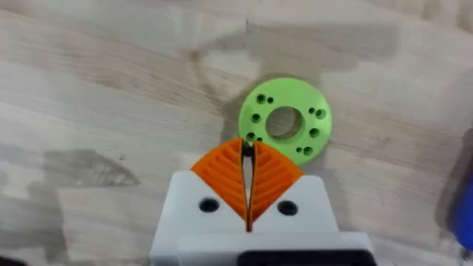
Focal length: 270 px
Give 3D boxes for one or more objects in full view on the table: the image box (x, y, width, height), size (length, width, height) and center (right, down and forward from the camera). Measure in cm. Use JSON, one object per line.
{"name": "green ring with holes", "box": [239, 78, 93, 87], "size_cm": [8.9, 7.3, 2.1], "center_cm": [4.9, -1.5, 26.2]}

